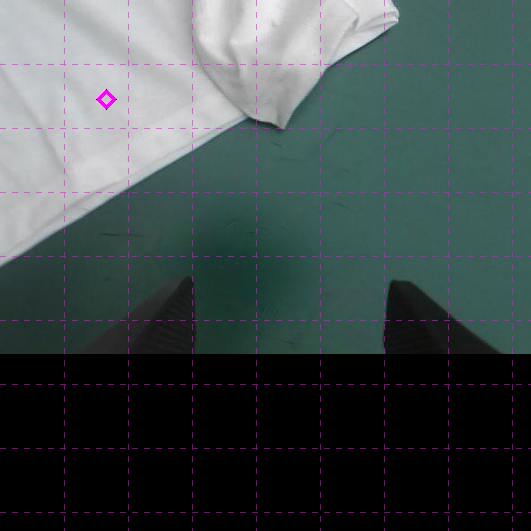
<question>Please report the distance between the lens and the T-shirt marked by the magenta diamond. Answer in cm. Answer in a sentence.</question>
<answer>In camera coordinates, the T-shirt marked by the magenta diamond has a depth of 25.9 centimeters.</answer>
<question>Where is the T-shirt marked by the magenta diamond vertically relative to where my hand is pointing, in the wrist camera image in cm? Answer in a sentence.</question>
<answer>According to the wrist camera, the T-shirt marked by the magenta diamond sits relative to the claw's center line at 3.3 centimeters up.</answer>
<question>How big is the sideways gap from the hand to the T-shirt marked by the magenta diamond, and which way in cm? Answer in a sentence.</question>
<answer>Lining my fingers up with the T-shirt marked by the magenta diamond takes a sideways move of 10.6 centimeters left.</answer>
